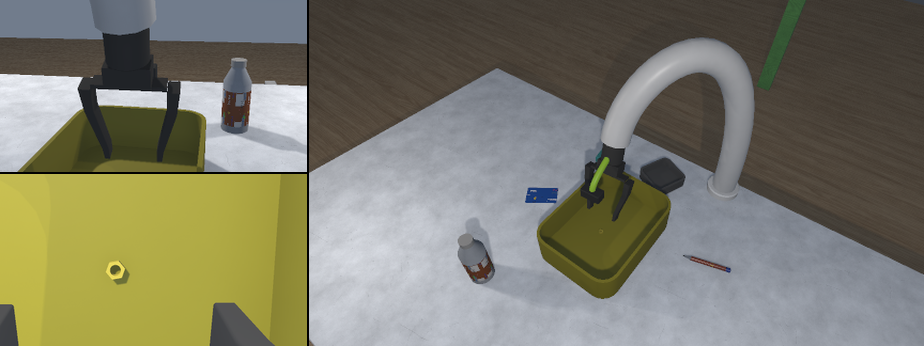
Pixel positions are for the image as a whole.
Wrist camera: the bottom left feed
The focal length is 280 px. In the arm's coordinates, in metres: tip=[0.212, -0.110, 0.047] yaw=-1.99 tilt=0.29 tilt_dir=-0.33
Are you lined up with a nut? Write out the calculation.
Nut: pixel (111, 274)
Where the gripper would land: (119, 285)
Offset right in the image ≈ -0.004 m
Offset up in the image ≈ 0.007 m
Image right, in the arm's axes = (cos(yaw), sin(yaw)) = (cos(-1.99), sin(-1.99)) = (-0.407, -0.913)
Image up, in the arm's axes = (-sin(yaw), cos(yaw)) = (0.913, -0.407)
Move = offset right · image right + offset up · image up = -0.004 · (-0.407, -0.913) + 0.007 · (0.913, -0.407) = (0.008, 0.001) m
Target = tip + move = (0.212, -0.110) + (0.008, 0.001) = (0.220, -0.109) m
Length of the move = √(0.008² + 0.001²) = 0.008 m
Lined up (within 0.02 m)? 0.008 < 0.02, so yes
